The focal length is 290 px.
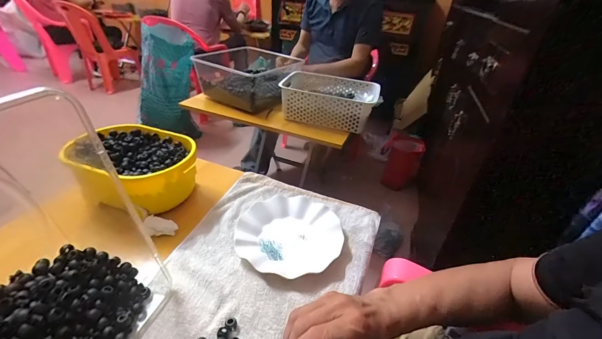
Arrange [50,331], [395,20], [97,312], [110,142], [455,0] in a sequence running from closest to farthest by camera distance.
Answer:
[50,331] → [97,312] → [110,142] → [455,0] → [395,20]

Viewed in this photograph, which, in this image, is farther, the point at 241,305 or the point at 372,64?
the point at 372,64

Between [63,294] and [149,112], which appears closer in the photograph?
[63,294]

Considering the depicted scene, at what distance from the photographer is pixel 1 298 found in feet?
1.045

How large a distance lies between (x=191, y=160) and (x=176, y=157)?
0.043 metres

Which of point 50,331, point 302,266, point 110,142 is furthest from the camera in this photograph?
point 110,142

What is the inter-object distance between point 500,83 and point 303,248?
0.584 meters

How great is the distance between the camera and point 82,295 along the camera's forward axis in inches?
13.73

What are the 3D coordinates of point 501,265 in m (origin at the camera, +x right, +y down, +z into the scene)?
(0.287, 0.137, 0.409)

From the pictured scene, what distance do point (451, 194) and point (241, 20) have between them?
2.005 meters

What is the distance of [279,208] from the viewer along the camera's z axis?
1.854 ft

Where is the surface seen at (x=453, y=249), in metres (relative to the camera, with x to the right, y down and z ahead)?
(0.509, 0.268, 0.958)

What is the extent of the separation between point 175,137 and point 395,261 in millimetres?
490

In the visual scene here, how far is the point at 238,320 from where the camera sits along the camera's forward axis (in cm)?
38.8

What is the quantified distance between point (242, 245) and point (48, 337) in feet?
0.807

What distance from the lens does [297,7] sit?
1.808 m

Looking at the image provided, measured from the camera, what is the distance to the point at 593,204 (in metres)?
0.526

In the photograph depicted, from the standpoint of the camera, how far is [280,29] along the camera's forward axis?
1975mm

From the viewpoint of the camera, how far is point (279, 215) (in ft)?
1.815

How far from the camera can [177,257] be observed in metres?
0.460

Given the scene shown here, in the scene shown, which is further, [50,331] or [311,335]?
[50,331]

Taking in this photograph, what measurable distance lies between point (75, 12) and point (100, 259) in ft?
7.762

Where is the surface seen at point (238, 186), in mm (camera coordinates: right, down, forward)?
(-137, 38, 627)
